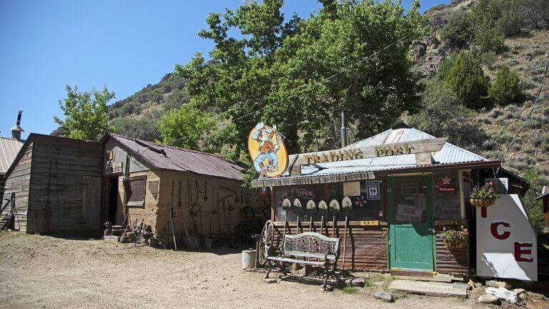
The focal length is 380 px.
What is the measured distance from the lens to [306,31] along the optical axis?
76.5 feet

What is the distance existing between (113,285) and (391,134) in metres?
9.25

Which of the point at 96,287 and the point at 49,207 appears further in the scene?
the point at 49,207

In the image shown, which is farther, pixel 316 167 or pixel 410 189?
pixel 316 167

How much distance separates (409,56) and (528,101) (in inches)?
701

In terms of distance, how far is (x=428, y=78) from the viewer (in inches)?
1651

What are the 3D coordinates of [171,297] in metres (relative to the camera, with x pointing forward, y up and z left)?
(8.06, -3.01, 2.15)

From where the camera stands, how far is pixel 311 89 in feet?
60.2

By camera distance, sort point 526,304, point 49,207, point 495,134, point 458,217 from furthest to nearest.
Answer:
point 495,134 > point 49,207 > point 458,217 > point 526,304

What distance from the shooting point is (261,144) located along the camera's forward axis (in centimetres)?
1196

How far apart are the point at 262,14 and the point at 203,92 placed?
20.9 feet

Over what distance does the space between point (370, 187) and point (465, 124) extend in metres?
23.3

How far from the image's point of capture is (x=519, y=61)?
39625mm

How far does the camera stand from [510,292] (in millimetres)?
7855

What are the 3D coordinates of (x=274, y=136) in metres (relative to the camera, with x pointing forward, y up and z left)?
(11.66, 0.55, 0.01)

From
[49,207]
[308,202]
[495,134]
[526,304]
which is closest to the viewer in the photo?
[526,304]

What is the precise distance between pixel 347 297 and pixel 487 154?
73.0 ft

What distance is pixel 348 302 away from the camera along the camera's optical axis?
787 cm

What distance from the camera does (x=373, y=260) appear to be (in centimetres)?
1016

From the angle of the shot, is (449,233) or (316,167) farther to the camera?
(316,167)

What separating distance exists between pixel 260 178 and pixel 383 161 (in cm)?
378

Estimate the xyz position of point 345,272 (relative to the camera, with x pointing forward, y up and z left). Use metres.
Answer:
(10.26, -3.16, -1.90)

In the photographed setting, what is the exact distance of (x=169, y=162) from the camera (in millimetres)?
16344
